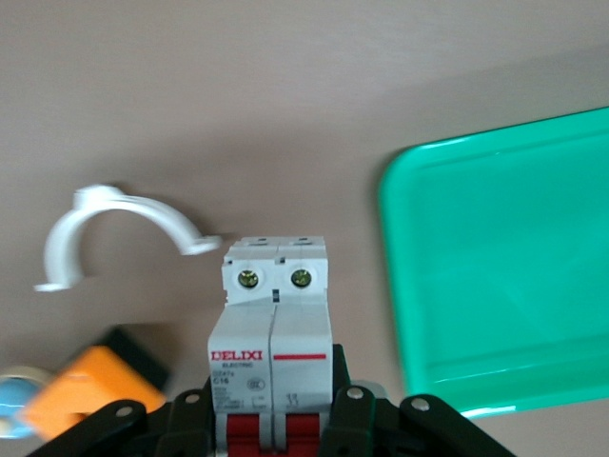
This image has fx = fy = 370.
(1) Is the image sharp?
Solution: No, the image is somewhat soft and blurry, especially around the objects at the lower left.
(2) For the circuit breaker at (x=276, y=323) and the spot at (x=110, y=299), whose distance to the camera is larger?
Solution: spot at (x=110, y=299)
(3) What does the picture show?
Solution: A black gripper is at a white DELIXI circuit breaker with red switches, on a greyish surface with a green tray, a white curved clip, an orange and black block and a blue round object.
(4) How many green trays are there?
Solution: One
